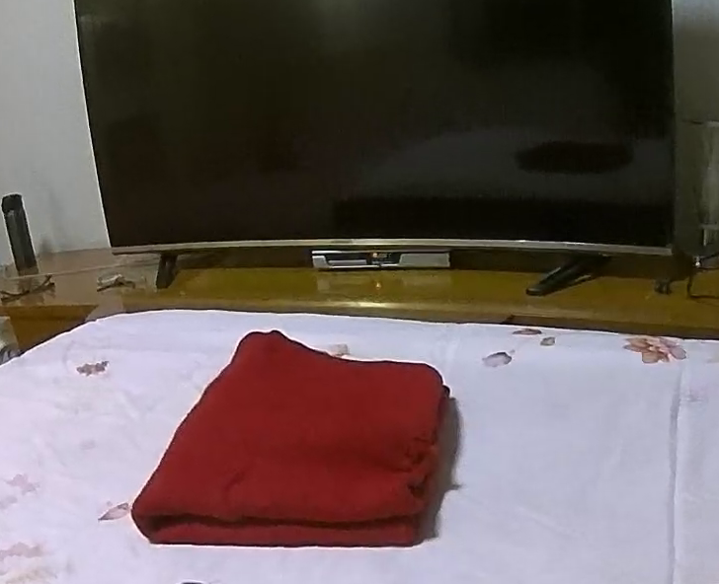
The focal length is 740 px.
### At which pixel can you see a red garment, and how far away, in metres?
(x=304, y=446), 0.567 m

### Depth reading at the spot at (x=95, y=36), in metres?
1.434

